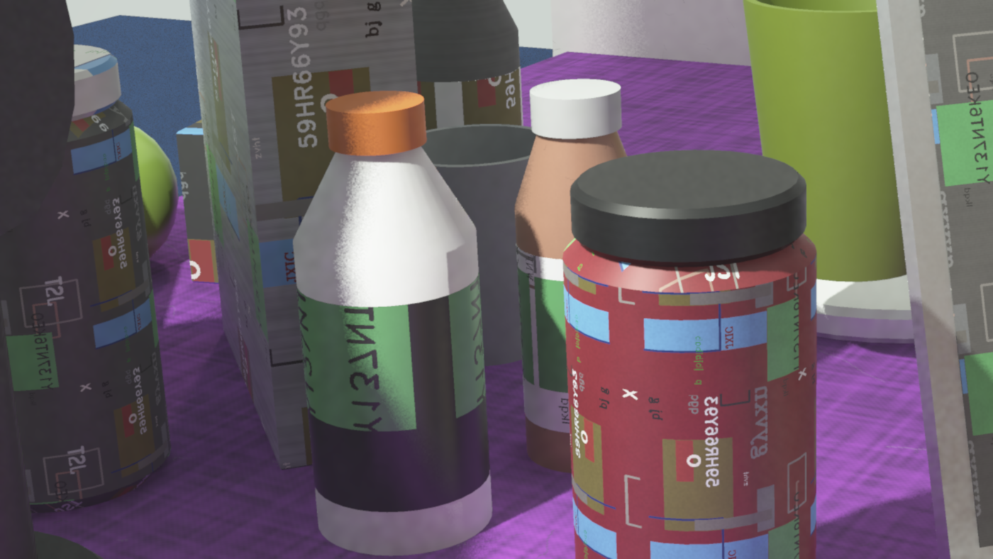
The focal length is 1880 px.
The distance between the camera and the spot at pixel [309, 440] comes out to 65.4 centimeters.
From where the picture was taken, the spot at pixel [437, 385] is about 57.5 centimeters away.
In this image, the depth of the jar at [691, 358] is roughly 46.6 centimeters.
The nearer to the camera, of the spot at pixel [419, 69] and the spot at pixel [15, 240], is the spot at pixel [15, 240].
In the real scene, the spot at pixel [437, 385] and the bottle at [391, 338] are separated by 2.2 centimeters, point to point.
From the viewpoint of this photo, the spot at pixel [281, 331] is 64.0 centimeters away.
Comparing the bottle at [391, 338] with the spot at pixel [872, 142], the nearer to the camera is the bottle at [391, 338].
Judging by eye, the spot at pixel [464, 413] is 58.5 centimeters from the camera.
